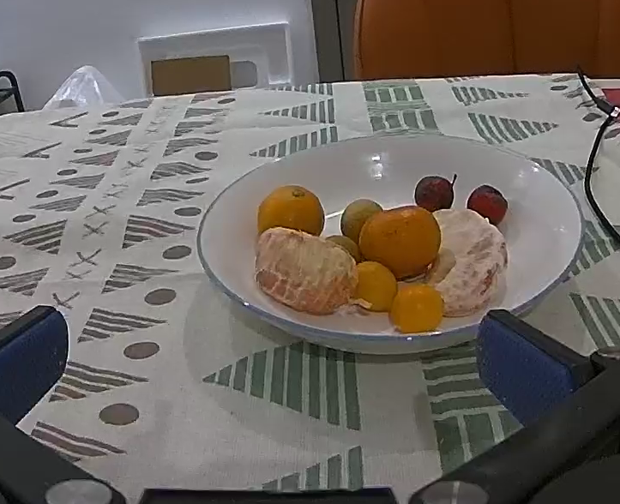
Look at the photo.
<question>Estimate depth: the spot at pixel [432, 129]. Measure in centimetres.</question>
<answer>53.4</answer>
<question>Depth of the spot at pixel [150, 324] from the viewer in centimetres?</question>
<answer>35.0</answer>
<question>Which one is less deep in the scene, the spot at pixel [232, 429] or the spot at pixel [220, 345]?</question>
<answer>spot at pixel [232, 429]</answer>
